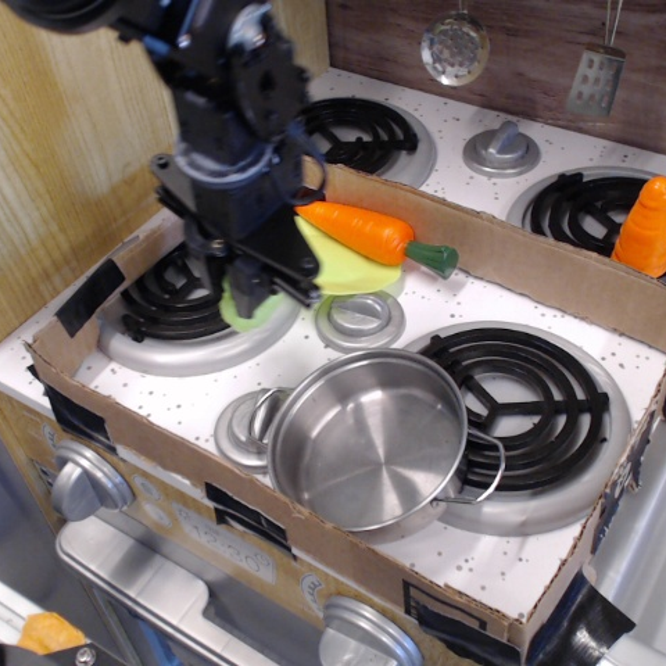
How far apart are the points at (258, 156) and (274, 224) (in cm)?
4.5
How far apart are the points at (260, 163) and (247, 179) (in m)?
0.008
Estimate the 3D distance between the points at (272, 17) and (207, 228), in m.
0.118
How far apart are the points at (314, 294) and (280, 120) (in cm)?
8.6
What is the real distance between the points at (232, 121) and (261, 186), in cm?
5.1
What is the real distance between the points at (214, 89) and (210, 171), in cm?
3.6
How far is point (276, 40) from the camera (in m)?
0.299
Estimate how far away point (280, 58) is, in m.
0.308
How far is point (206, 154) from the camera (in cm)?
33.9
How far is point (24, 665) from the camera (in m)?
0.271
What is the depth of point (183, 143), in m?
0.342
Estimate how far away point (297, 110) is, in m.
0.341
